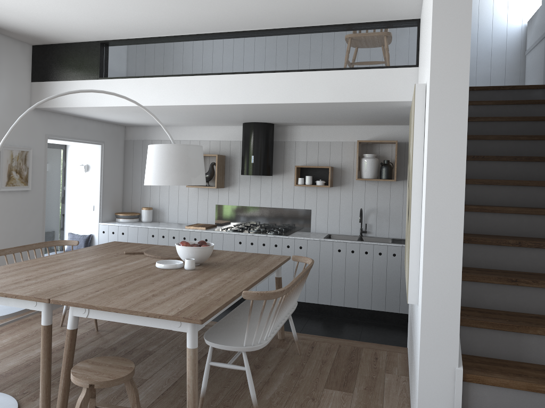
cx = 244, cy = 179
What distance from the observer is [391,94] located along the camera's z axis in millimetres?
4034

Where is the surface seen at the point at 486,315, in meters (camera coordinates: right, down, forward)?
(1.32, 0.75, 2.57)

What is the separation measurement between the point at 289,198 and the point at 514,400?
4.18 m

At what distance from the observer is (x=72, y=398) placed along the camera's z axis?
9.98 ft

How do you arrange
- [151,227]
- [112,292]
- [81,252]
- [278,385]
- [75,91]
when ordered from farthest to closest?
[151,227] > [81,252] > [278,385] > [75,91] > [112,292]

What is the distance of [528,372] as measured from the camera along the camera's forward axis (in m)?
2.29

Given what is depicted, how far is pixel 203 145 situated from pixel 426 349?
4.77 m

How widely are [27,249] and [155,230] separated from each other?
7.34ft

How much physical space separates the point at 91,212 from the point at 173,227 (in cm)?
123

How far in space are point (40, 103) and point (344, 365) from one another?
9.68 feet

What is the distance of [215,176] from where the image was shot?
658 cm

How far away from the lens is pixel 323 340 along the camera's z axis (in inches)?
168

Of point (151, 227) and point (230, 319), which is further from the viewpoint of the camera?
point (151, 227)

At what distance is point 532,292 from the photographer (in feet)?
8.70

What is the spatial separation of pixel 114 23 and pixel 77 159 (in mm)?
2802

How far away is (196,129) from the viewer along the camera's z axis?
21.9ft

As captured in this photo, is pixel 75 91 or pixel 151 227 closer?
pixel 75 91

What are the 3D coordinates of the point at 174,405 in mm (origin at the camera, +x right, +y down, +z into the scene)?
(-448, 1446, 2993)

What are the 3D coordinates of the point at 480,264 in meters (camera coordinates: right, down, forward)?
(1.49, 0.54, 2.98)

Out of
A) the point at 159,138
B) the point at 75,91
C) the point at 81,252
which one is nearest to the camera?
the point at 75,91

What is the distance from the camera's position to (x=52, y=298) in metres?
2.67

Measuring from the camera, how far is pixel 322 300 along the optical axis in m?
5.54
